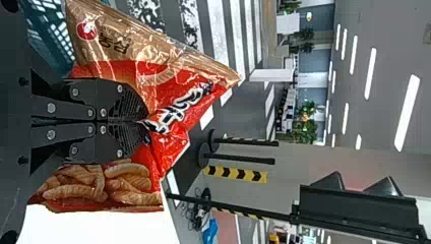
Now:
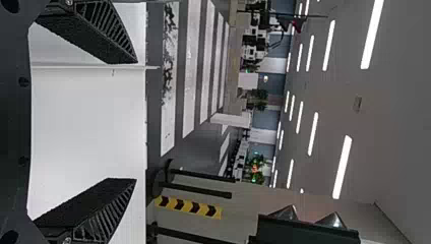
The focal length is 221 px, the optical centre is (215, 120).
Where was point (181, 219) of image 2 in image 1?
[229, 185]
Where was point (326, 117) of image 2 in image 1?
[387, 53]
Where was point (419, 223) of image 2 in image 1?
out of view
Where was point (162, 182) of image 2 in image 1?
[206, 153]
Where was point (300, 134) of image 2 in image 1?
[355, 75]
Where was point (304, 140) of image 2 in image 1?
[360, 82]
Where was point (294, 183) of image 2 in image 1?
[350, 129]
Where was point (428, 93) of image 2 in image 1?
out of view
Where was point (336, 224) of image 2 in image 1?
[390, 191]
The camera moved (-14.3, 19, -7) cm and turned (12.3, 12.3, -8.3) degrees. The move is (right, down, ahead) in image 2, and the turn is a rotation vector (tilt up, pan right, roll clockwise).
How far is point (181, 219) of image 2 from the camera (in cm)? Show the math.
Match in image 1: (229, 185)
Lens distortion: small
With the camera's turn undone = (229, 185) rotated by (-12.3, -12.3, 8.3) degrees = (166, 240)
Shift in y = 240 - 219 = 21 px
Pixels from centre = 240 - 120 = 120 px
Depth = (focal length * move down - pixels from centre * move ahead) / shift = (221 * 19 - 120 * (-7)) / 21 = (4199 - (-840)) / 21 = 5039 / 21 = 240.0 cm
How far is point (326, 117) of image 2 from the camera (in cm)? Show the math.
Match in image 1: (387, 53)
Lens distortion: small
With the camera's turn undone = (387, 53) rotated by (-12.3, -12.3, 8.3) degrees = (321, 126)
Shift in y = 126 - 117 = 9 px, too small to triangulate
Depth ≈ 520.8 cm
